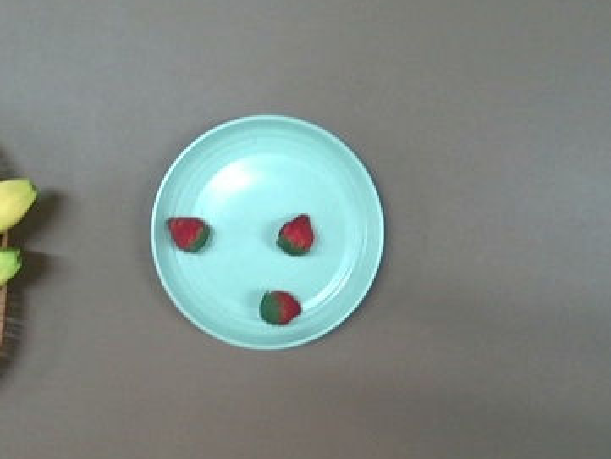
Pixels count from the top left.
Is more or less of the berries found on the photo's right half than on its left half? less
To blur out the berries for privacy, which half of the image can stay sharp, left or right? right
